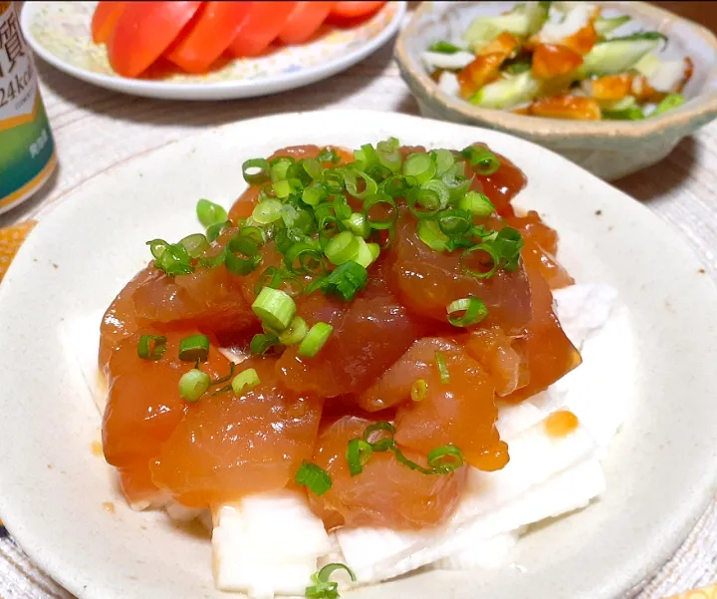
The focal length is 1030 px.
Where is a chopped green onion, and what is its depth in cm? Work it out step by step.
Position in the image: (346, 280)
Opposite edges: (324, 291), (365, 270)
Size in the image = sqrt((365 - 324)^2 + (291 - 270)^2) = 46 px
Physical size: about 1.0 cm
Distance from the camera = focal length * physical size / size in the image = 1030 * 1.0 / 46 = 22.4 cm
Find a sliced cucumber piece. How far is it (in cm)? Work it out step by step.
Position in the image: (615, 56)
Opposite edges: (579, 70), (658, 41)
Size in the image = sqrt((658 - 579)^2 + (70 - 41)^2) = 84 px
Physical size: about 3.3 cm
Distance from the camera = focal length * physical size / size in the image = 1030 * 3.3 / 84 = 40.5 cm
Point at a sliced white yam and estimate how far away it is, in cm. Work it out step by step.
Position in the image: (472, 507)
Opposite edges: (355, 571), (588, 436)
Size in the image = sqrt((588 - 355)^2 + (571 - 436)^2) = 269 px
Physical size: about 6.0 cm
Distance from the camera = focal length * physical size / size in the image = 1030 * 6.0 / 269 = 23.0 cm
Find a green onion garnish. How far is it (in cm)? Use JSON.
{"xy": [274, 308], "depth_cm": 22.4}
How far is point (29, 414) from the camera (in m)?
0.240
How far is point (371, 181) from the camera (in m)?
0.244
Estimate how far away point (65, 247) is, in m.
0.279
